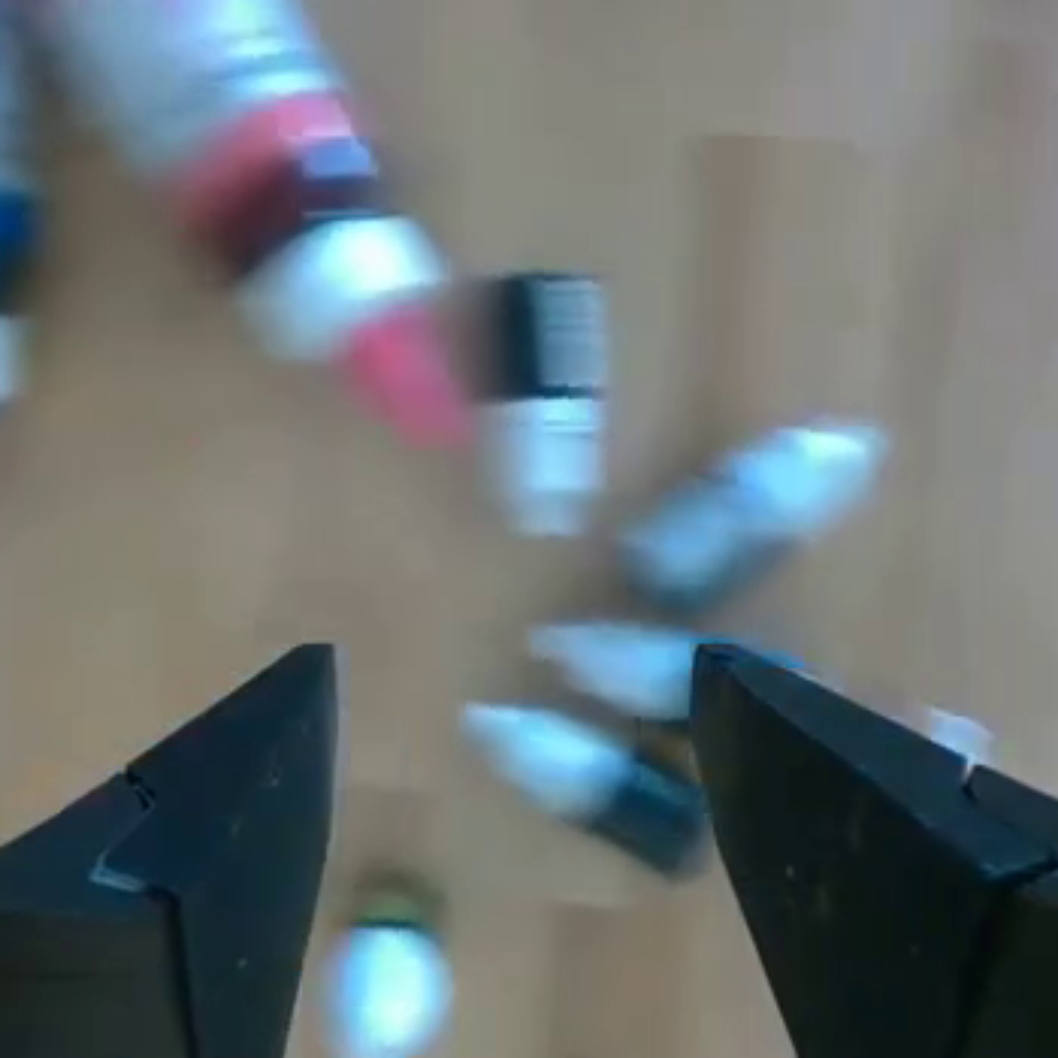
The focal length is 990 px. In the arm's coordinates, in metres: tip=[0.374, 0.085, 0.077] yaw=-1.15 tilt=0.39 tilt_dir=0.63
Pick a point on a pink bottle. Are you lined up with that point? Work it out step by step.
Pink bottle: pixel (201, 71)
Spot straight below the gripper: (532, 637)
Error right in the image ≈ -0.053 m
Error up in the image ≈ 0.094 m
Image right, in the arm's axes = (cos(yaw), sin(yaw)) = (cos(-1.15), sin(-1.15)) = (0.408, -0.913)
Image up, in the arm's axes = (-sin(yaw), cos(yaw)) = (0.913, 0.408)
Move = error right × image right + error up × image up = -0.053 × (0.408, -0.913) + 0.094 × (0.913, 0.408) = (0.064, 0.087) m
New position = tip + move = (0.374, 0.085) + (0.064, 0.087) = (0.438, 0.172) m
Distance to move = √(0.064² + 0.087²) = 0.108 m
Lined up (within 0.02 m)? 0.108 ≥ 0.02, so no
